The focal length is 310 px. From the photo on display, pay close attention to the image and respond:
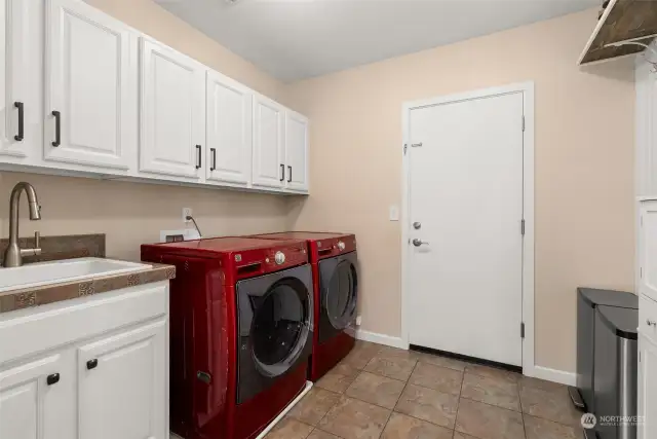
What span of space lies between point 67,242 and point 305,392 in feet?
5.23

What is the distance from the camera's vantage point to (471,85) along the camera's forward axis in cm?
239

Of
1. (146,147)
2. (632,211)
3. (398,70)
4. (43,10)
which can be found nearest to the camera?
(43,10)

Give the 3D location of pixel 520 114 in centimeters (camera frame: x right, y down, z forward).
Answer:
(138, -75, 221)

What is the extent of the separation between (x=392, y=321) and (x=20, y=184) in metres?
2.56

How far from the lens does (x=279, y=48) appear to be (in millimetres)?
2527

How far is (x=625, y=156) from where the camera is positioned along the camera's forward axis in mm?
1943

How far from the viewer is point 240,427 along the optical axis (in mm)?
1502

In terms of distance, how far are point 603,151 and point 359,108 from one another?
1803 millimetres

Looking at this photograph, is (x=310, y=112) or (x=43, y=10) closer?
(x=43, y=10)

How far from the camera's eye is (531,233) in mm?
2184

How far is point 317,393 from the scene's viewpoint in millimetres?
1995

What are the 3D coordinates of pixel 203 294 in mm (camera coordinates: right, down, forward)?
(-599, 360, 1485)

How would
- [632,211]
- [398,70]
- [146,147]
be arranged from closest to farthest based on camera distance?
[146,147], [632,211], [398,70]

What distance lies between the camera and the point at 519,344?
7.33 feet

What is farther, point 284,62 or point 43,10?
point 284,62

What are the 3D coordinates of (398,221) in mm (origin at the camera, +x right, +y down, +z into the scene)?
(607, 18, 2668)

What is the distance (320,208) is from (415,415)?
6.12 ft

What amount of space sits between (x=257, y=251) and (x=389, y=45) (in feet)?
6.57

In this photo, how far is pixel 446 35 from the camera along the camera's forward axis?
7.69 ft

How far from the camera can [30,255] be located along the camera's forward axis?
1404mm

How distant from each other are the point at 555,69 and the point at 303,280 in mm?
2222

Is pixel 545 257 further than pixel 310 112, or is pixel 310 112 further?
pixel 310 112
